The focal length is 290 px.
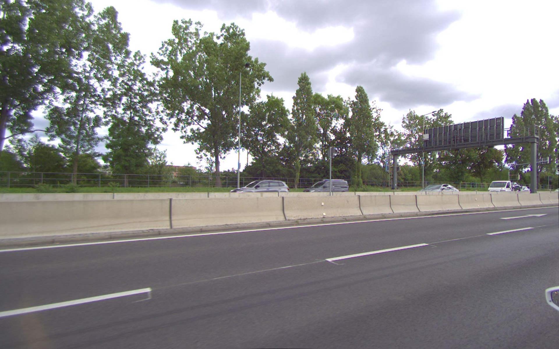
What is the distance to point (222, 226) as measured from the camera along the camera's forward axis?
25.4 feet

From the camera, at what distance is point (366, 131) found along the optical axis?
121 ft

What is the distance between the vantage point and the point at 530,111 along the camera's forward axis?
68.1 meters

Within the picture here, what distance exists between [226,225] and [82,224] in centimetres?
331

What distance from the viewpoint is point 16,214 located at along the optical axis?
19.8 feet

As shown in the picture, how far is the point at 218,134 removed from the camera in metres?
31.9

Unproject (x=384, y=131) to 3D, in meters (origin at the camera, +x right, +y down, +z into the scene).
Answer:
(16.13, -6.86, 44.94)

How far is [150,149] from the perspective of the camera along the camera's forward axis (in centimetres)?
3022

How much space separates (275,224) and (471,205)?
1238 centimetres

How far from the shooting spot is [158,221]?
24.1 feet

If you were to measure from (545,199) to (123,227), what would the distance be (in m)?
27.0

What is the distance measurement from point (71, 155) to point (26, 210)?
29.0m

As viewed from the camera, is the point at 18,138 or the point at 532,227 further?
the point at 18,138

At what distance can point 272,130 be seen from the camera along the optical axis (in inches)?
1444

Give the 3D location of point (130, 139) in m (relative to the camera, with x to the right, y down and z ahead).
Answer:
(-15.04, -3.53, 28.49)

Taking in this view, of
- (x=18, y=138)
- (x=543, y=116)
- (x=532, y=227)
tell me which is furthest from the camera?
(x=543, y=116)

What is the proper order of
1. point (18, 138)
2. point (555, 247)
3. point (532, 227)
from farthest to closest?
point (18, 138) → point (532, 227) → point (555, 247)

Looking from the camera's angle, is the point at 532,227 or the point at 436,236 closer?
the point at 436,236

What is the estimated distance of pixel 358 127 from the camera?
37.5m

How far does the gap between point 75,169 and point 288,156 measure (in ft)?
84.3

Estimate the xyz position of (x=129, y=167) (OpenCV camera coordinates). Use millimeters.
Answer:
(-14982, -853, 28314)

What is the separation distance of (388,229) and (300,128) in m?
24.7

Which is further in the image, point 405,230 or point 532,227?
point 532,227
